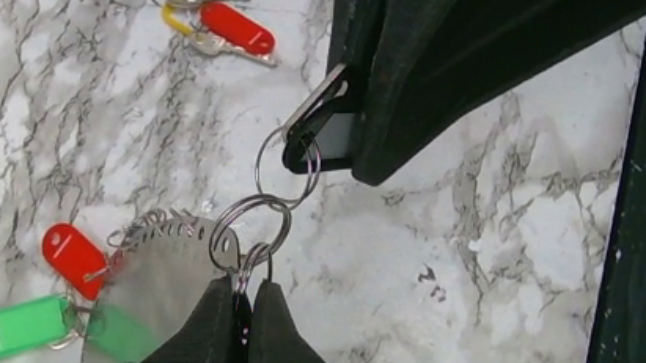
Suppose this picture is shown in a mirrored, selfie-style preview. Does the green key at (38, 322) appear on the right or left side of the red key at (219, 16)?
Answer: right
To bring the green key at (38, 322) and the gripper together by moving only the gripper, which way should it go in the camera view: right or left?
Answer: left
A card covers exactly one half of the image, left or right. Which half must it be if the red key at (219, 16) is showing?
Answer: right
